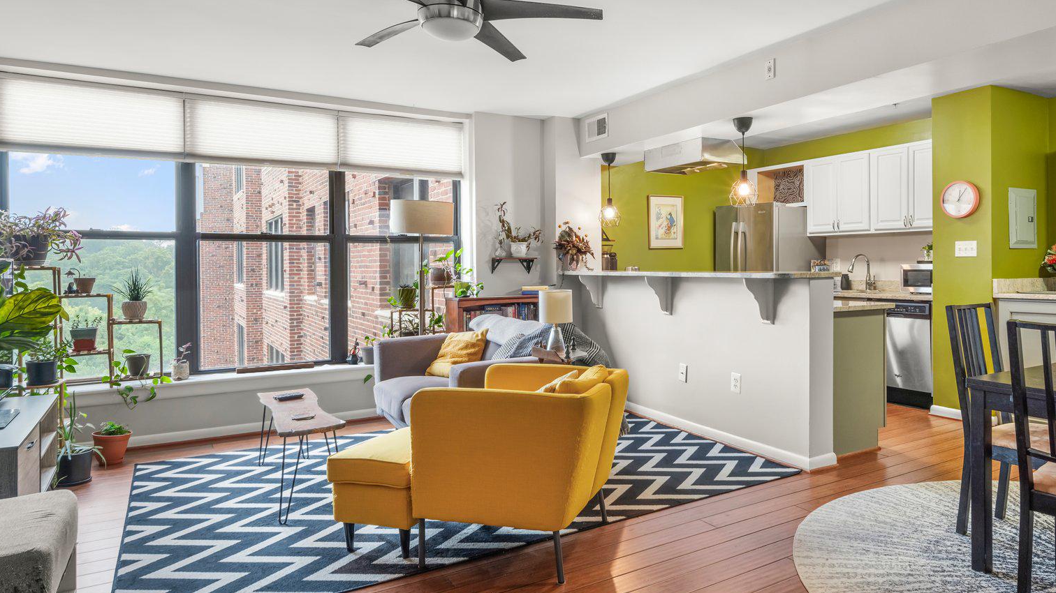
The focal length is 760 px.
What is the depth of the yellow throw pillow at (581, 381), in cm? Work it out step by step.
Opposite edges: (554, 392), (610, 371)
Real size ≈ 23.6 cm
Apparent size = √((610 − 554)² + (392 − 371)²) = 60 px
Distance = focal length × real size / apparent size = 760 × 23.6 / 60 = 298.9 cm
